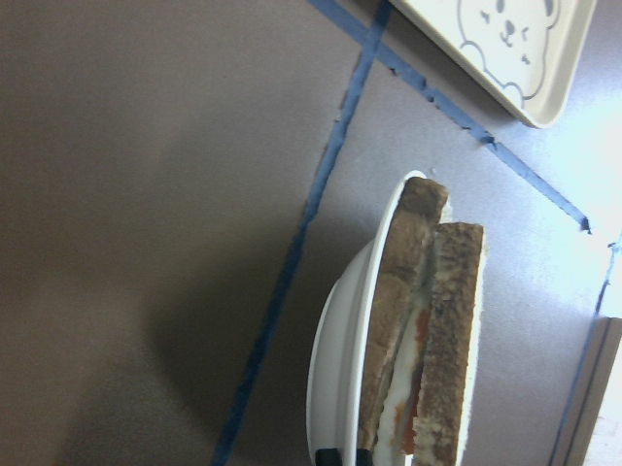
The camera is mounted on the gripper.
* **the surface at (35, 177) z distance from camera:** 16.3 cm.
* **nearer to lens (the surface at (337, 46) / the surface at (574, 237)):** The surface at (337, 46).
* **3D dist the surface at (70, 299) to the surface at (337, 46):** 17.2 cm.
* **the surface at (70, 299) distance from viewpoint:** 17.6 cm.
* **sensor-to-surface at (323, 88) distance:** 23.0 cm.
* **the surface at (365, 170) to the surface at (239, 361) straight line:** 12.3 cm.
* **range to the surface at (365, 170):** 25.4 cm.
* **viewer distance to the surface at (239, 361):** 22.2 cm.
